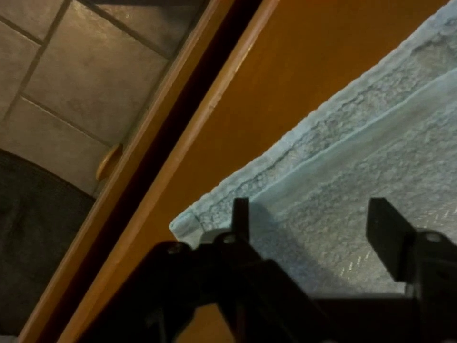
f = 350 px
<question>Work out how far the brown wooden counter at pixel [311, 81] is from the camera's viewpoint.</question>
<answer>171 mm.</answer>
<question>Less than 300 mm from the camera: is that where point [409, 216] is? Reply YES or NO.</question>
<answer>YES.</answer>
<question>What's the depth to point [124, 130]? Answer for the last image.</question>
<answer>1073 mm.</answer>
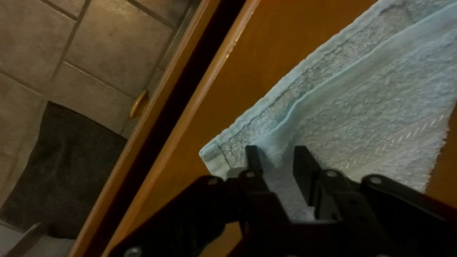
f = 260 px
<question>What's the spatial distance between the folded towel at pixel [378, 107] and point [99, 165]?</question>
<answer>1205 mm.</answer>
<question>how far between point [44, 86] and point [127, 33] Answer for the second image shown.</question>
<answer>393 mm.</answer>
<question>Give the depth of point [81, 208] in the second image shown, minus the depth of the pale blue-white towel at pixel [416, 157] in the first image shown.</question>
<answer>1043 mm.</answer>
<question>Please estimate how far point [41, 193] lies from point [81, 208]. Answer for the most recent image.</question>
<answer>192 mm.</answer>
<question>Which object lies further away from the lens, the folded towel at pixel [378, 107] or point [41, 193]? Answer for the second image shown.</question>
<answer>Point [41, 193].</answer>
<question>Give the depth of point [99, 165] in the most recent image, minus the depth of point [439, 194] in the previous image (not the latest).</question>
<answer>985 mm.</answer>
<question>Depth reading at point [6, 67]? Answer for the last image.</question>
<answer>993 mm.</answer>
